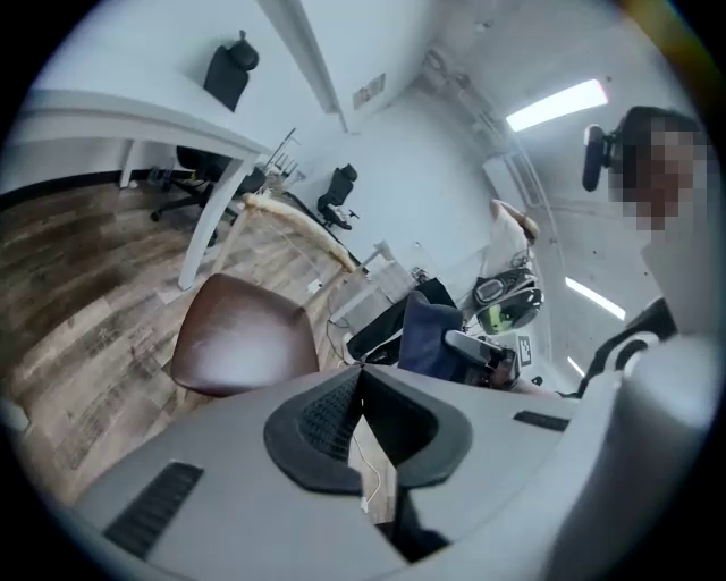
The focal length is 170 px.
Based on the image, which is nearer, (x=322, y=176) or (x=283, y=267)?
(x=283, y=267)

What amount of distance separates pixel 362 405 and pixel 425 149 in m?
3.356

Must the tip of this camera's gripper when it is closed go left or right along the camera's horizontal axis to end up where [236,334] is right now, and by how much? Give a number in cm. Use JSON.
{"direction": "left", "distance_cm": 32.4}

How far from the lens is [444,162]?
91.87 inches

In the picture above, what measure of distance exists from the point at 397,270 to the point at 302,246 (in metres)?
1.233

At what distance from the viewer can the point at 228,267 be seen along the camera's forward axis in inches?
36.63

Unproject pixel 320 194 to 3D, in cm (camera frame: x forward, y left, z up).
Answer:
(266.5, 68.2, 154.5)

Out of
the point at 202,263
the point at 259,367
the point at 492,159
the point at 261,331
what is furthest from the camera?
the point at 492,159

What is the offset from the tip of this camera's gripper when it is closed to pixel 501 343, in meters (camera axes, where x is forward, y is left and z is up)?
(0.110, -0.216, -0.038)

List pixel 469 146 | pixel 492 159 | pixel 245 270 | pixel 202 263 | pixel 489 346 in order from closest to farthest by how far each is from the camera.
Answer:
pixel 489 346 < pixel 202 263 < pixel 245 270 < pixel 492 159 < pixel 469 146

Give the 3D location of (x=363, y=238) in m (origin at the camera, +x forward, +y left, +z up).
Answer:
(2.913, -0.046, 0.817)

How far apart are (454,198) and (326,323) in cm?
286.2

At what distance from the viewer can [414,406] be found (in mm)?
64

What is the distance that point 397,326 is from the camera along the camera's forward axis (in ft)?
3.851

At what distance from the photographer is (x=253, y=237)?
1301 mm

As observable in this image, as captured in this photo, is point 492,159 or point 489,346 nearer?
point 489,346

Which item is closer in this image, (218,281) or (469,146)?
(218,281)

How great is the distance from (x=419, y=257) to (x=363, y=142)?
234.3 centimetres

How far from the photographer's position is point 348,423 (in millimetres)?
88

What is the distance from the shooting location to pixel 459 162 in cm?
229.7

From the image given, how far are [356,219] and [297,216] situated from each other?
8.275ft

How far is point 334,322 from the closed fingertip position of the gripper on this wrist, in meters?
1.394

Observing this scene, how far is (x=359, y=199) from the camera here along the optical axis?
105.15 inches

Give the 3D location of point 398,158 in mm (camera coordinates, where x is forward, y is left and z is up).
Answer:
(2377, -613, 2071)

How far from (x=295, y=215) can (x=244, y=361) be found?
1.319ft

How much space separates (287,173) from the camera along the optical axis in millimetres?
1892

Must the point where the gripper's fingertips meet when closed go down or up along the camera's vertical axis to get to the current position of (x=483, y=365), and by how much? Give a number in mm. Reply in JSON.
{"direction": "down", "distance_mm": 66}
